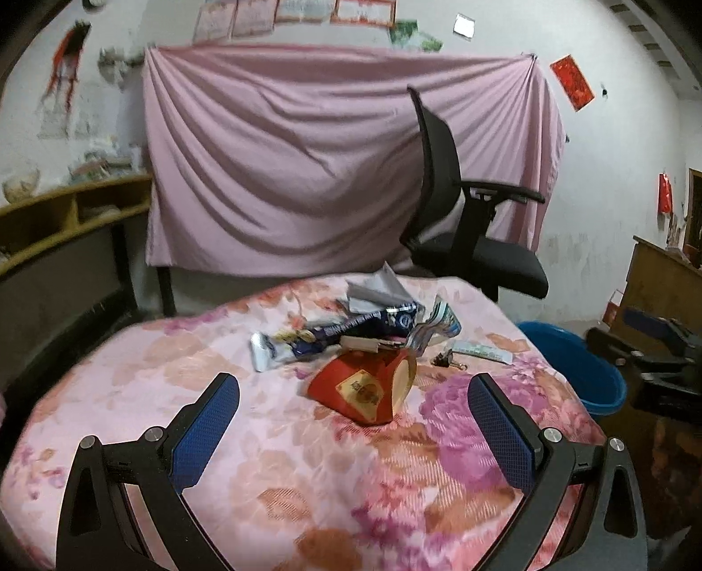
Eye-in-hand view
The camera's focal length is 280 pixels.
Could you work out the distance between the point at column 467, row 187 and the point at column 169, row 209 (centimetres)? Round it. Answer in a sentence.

It's about 108 cm.

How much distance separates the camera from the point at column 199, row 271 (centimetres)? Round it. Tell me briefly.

About 115 cm from the camera.

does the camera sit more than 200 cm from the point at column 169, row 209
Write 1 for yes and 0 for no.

0

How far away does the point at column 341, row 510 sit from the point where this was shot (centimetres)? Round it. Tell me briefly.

Close to 12 cm.

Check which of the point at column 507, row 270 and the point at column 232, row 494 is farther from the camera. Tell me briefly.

the point at column 507, row 270

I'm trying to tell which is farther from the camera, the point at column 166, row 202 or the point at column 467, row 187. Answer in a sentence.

I think the point at column 166, row 202.

